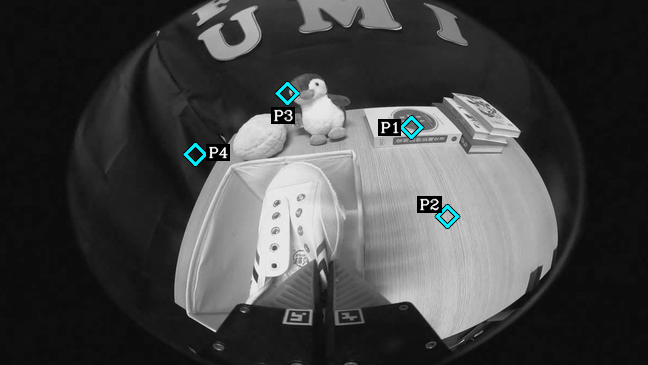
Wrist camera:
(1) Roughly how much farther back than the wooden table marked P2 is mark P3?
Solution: 15.1 inches
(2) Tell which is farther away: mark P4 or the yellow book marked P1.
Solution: Mark P4
